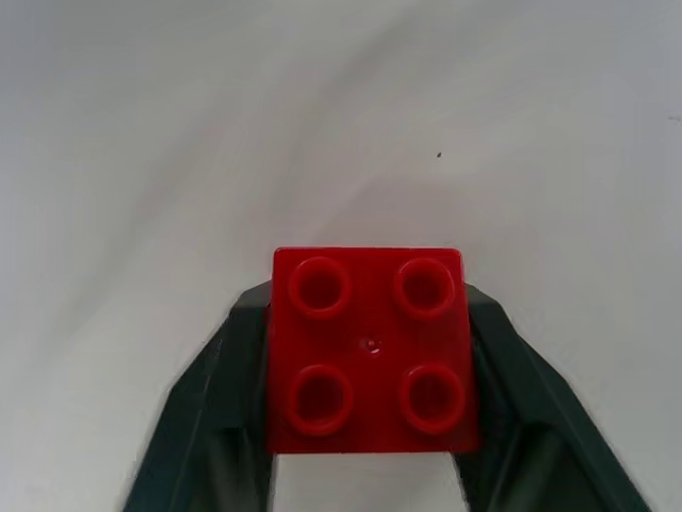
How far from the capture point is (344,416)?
64mm

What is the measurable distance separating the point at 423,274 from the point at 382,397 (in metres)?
0.02

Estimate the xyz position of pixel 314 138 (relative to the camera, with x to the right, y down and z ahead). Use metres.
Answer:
(-0.007, -0.033, 0.125)

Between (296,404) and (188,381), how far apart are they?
17 mm

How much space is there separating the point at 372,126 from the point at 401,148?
0.036 feet

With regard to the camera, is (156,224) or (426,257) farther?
(156,224)

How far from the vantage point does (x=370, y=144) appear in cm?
12.3

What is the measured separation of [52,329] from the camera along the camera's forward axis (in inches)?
4.58

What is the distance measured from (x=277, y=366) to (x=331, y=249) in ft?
0.07

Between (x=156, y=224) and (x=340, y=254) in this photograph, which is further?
(x=156, y=224)

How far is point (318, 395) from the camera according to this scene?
2.62 inches

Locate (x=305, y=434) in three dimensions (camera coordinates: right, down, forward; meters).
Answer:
(-0.005, 0.029, 0.065)

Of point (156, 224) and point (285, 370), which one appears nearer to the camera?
point (285, 370)

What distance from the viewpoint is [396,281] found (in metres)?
0.07

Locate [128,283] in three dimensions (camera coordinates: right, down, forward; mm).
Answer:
(-58, 9, 117)

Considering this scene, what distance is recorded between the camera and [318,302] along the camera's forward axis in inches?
2.75

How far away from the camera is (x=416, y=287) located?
0.07 metres

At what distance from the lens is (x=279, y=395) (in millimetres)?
67

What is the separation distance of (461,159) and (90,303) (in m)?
0.11

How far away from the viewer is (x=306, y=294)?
70 mm

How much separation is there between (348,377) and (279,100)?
0.301 feet
